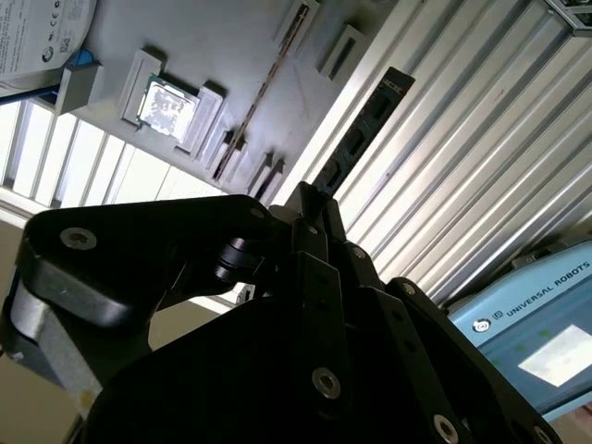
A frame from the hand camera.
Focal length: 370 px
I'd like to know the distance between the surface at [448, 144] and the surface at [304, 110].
Approximately 12.1 centimeters.
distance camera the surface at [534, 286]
Approximately 32.3 centimeters.
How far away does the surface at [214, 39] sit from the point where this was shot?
About 25.4 centimeters.
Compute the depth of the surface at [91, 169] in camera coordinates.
30.7 centimeters, roughly.
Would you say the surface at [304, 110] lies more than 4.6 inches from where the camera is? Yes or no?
yes
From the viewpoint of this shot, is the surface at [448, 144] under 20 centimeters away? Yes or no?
no
